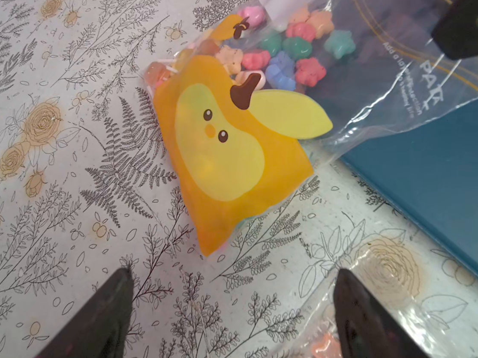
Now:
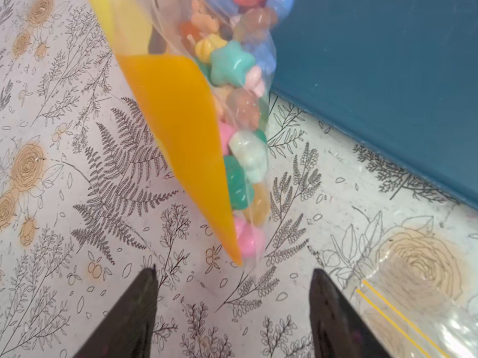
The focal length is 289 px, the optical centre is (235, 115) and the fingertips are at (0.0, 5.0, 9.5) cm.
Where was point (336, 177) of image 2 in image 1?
[332, 185]
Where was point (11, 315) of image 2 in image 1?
[6, 259]
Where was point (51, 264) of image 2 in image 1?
[55, 218]
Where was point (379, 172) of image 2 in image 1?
[367, 188]
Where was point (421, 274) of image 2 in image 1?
[390, 274]
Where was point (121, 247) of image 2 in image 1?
[128, 213]
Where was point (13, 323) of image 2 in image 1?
[7, 266]
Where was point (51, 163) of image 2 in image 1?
[68, 125]
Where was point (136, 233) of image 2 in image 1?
[145, 203]
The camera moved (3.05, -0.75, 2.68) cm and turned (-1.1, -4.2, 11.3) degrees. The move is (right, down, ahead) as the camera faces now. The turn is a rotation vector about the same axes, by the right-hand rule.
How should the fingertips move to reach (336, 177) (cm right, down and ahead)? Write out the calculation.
Match in image 1: (332, 185)
Lens distortion: small
Without the rotation = (332, 185) rotated by (1.1, 4.2, -11.3) degrees = (367, 158)
Shift in x = 367 - 336 = 31 px
Pixels from centre = 367 - 235 = 132 px
Depth = (focal length * move right - pixels from centre * move ahead) / shift = (289 * 3.05 - 132 * 2.68) / 31 = (881.45 - 353.76) / 31 = 527.69 / 31 = 17.0 cm
Right of the camera: about 5.9 cm
Down from the camera: about 3.4 cm
Offset = (right, down, depth) - fingertips = (5.9, 3.4, 17.0) - (0.0, 5.0, 9.5) = (5.9, -1.6, 7.5) cm
Is that point where the fingertips would close? no
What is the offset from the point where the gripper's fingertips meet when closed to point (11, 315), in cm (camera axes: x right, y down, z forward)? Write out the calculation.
Match in image 1: (6, 259)
Lens distortion: small
Without the rotation = (6, 259) rotated by (1.1, 4.2, -11.3) degrees = (70, 283)
Shift in x = 70 - 11 = 59 px
Pixels from centre = 70 - 235 = -165 px
Depth = (focal length * move right - pixels from centre * move ahead) / shift = (289 * 3.05 - (-165) * 2.68) / 59 = (881.45 - (-442.2)) / 59 = 1323.65 / 59 = 22.4 cm
Right of the camera: about -17.5 cm
Down from the camera: about 14.6 cm
Offset = (right, down, depth) - fingertips = (-17.5, 14.6, 22.4) - (0.0, 5.0, 9.5) = (-17.5, 9.6, 12.9) cm
Is that point where the fingertips would close? no
